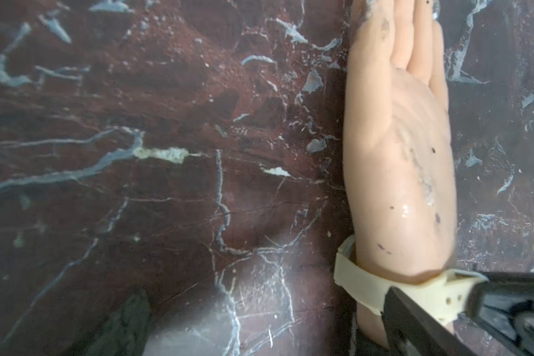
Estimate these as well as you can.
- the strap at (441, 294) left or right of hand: right
